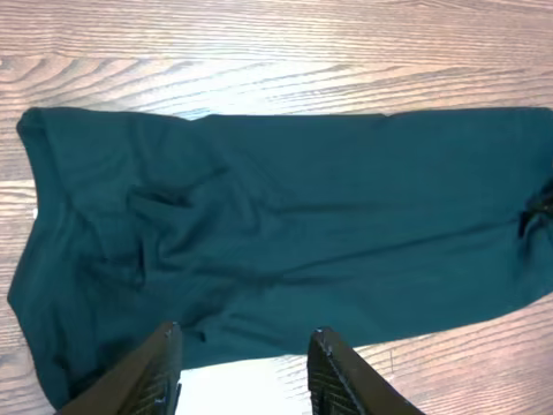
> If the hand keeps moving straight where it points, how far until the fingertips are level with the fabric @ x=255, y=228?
0.279 m
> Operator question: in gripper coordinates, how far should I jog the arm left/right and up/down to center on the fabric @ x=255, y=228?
Right 0.008 m; down 0.123 m
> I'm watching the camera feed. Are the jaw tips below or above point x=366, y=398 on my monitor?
Above
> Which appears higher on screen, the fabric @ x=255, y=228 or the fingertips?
The fabric @ x=255, y=228
